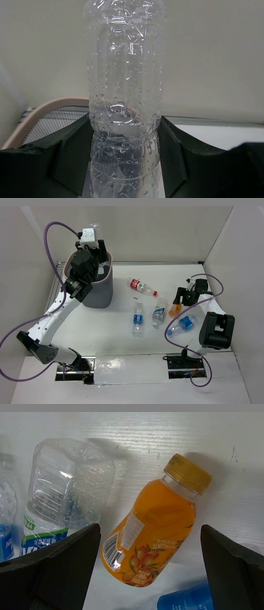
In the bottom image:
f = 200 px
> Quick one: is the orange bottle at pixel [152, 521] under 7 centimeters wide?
Yep
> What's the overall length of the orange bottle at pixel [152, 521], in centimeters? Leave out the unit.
11.5
